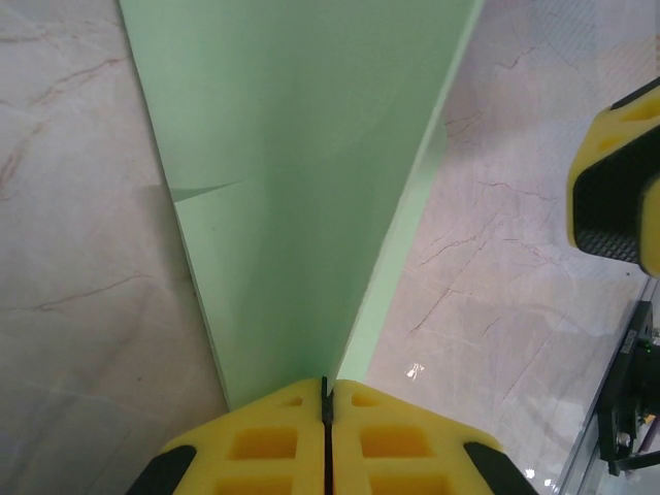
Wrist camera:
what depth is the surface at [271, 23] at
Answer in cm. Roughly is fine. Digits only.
9
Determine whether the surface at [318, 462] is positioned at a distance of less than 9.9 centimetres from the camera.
yes
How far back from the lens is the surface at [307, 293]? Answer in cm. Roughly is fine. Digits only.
10
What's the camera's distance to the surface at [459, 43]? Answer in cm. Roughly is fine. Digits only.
14
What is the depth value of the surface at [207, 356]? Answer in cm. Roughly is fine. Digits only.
8
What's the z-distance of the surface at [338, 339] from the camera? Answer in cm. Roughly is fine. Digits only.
10
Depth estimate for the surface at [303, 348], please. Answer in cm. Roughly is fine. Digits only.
9
